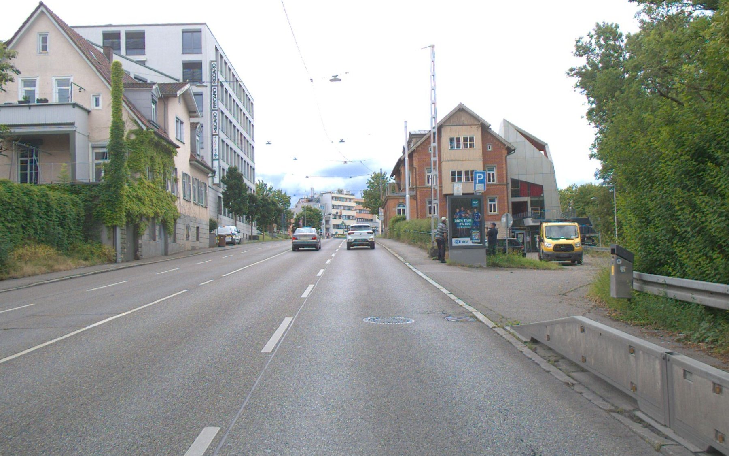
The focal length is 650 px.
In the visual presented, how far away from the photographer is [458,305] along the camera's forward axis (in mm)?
12577

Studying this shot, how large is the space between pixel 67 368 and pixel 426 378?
390 cm

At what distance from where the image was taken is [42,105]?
34.5 m

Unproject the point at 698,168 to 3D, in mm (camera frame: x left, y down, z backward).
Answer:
(-4854, -820, -9452)

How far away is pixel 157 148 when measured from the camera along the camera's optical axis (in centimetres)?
3926

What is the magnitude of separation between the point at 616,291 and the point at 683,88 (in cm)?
329

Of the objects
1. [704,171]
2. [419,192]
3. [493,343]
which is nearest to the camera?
[493,343]

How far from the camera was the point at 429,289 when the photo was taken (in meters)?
15.8

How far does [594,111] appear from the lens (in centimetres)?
4907

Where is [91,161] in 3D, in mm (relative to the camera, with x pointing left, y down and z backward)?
(15143, -3504, -36269)

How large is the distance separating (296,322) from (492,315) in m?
3.37

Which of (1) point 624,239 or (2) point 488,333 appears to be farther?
(1) point 624,239

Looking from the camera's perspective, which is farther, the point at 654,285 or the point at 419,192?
the point at 419,192

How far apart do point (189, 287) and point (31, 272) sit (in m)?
9.99

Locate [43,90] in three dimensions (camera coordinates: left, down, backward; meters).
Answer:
(17.81, -7.30, -36.37)

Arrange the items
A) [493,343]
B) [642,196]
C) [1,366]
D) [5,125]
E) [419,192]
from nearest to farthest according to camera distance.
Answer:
1. [1,366]
2. [493,343]
3. [642,196]
4. [5,125]
5. [419,192]

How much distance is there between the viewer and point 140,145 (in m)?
36.3

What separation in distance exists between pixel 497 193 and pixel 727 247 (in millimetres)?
64569

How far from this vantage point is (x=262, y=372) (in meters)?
6.99

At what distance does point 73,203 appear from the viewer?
30.1 m

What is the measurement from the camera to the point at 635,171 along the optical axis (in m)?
12.1

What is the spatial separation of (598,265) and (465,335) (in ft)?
18.9

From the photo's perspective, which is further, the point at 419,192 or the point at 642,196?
the point at 419,192
